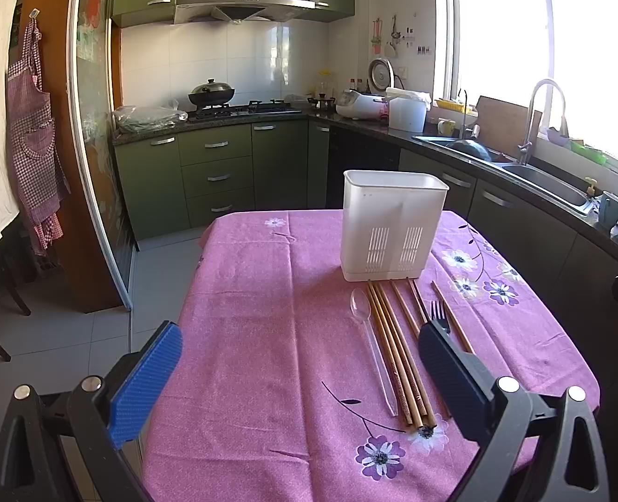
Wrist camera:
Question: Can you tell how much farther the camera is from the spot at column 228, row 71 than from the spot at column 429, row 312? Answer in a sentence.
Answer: That's about 1.46 m.

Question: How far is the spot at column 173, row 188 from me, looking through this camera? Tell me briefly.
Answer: Somewhere near 1.63 m.

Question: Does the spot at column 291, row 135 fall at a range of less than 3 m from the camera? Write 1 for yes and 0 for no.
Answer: 1

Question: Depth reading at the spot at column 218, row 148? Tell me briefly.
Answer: Estimated at 1.63 m.

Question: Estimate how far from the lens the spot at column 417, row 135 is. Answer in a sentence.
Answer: Its depth is about 1.20 m.

